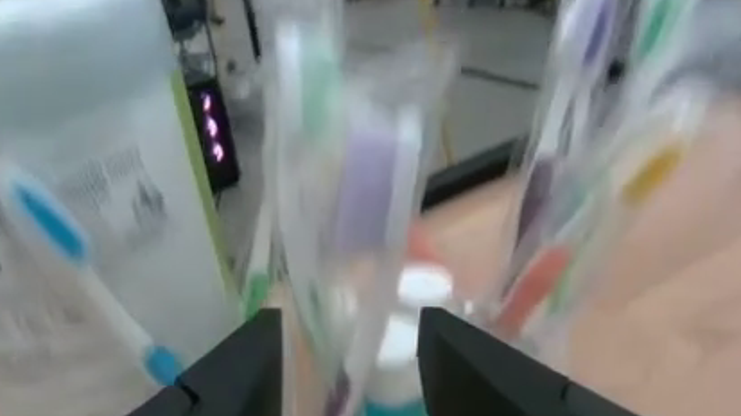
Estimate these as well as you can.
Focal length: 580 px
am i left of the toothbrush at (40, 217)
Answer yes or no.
No
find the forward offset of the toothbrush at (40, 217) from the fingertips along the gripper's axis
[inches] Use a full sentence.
Measured along the approach axis, the fingertips are short of the toothbrush at (40, 217) by 2 in.
